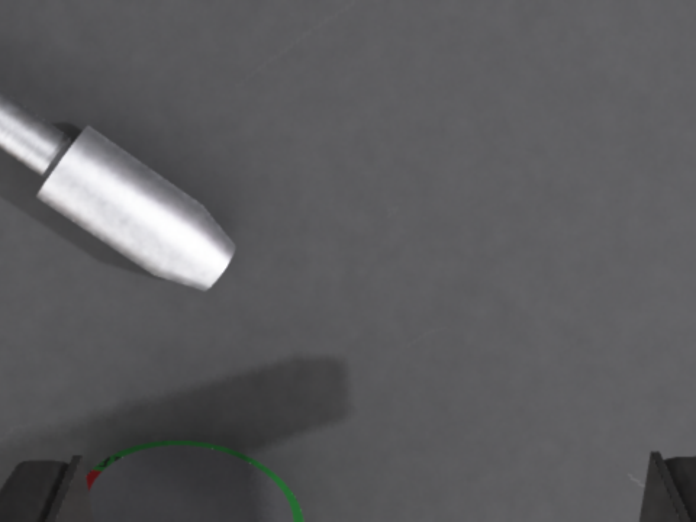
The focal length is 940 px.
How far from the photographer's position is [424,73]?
0.13 m

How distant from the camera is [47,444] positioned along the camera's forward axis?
0.15 meters

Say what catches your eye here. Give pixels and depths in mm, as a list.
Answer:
- plug [76,171]: 120 mm

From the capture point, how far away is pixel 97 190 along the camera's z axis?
12.1cm

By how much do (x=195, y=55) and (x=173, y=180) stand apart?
0.059 ft

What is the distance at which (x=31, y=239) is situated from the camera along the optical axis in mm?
136

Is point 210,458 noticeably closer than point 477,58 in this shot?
No

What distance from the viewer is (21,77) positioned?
0.13 m

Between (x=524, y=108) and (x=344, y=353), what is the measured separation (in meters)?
0.05

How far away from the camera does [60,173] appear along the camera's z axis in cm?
12.0

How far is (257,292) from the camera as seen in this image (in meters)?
0.14

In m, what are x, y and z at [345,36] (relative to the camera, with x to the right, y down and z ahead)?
(0.000, -0.030, 0.125)

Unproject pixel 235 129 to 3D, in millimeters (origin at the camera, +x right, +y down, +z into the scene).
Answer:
(-15, -18, 130)

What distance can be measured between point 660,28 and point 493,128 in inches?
0.99

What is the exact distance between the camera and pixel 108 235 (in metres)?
0.12

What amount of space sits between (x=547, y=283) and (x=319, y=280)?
34 mm
